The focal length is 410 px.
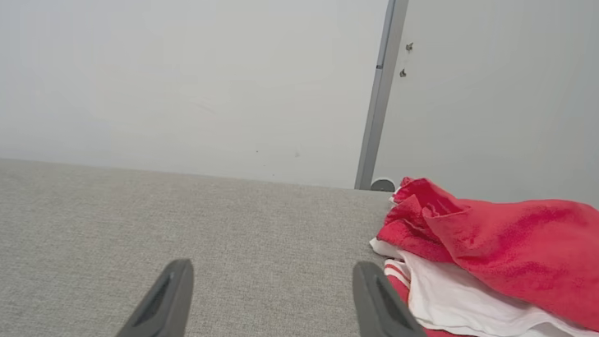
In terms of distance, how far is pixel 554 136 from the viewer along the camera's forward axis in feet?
2.396

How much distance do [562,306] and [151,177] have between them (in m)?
0.394

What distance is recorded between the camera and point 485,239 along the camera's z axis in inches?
10.41

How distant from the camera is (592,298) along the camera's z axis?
261 mm

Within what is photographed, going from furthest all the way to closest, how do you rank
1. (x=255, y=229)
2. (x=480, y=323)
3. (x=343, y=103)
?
(x=343, y=103)
(x=255, y=229)
(x=480, y=323)

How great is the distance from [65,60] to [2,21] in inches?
3.98

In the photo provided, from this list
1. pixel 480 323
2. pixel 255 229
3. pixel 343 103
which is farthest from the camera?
pixel 343 103

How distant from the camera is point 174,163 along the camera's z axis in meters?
0.679

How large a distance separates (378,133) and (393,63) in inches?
4.35

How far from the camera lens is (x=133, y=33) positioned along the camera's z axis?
0.602 meters

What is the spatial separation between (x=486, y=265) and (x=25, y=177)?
0.441 meters

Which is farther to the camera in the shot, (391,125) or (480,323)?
(391,125)

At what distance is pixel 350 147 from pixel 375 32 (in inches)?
6.60

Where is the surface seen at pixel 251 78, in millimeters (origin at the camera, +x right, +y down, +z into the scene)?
(-72, -132, 627)

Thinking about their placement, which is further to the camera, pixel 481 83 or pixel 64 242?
pixel 481 83

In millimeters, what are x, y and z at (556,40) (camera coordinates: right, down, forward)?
(394, -194, 681)

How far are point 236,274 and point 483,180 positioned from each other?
60.4 cm

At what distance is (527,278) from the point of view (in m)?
0.264

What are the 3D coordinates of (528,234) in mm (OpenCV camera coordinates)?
(162, 47, 294)

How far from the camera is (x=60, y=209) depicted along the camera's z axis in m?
0.348

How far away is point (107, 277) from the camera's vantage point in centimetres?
27.1

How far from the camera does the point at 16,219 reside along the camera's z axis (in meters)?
0.326

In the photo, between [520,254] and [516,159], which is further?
[516,159]
